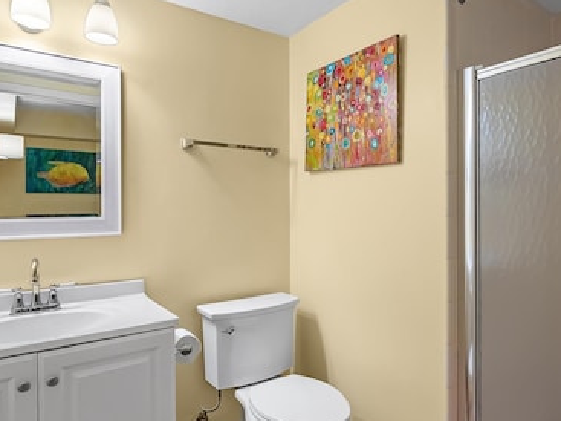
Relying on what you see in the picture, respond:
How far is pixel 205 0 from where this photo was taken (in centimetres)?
184

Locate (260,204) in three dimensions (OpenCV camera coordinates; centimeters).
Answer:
(-10, -4, 219)

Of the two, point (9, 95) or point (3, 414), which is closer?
point (3, 414)

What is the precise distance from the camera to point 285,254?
2.28 m

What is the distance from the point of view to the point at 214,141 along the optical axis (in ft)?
6.65

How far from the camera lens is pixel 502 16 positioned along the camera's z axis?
1568 millimetres

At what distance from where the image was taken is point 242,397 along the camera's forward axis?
1755mm

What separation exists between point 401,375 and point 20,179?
1706 mm

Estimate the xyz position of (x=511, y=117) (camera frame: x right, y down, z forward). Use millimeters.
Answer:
(743, -300, 1177)

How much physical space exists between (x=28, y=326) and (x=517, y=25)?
92.6 inches

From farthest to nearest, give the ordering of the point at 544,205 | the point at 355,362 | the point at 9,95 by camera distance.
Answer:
the point at 355,362
the point at 9,95
the point at 544,205

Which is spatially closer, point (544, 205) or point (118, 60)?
point (544, 205)

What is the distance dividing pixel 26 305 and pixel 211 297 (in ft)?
2.50

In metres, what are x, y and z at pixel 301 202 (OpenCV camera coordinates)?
(0.13, -0.05, 2.20)

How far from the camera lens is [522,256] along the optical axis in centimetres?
119

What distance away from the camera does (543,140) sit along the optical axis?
1094mm

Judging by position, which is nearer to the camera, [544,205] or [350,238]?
[544,205]

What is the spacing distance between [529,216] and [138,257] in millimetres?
1571

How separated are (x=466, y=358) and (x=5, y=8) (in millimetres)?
2165

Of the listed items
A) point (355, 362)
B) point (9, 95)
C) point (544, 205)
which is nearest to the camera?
point (544, 205)

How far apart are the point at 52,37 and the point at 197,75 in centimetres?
61

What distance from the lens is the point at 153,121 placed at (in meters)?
1.86

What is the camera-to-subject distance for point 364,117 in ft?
5.70
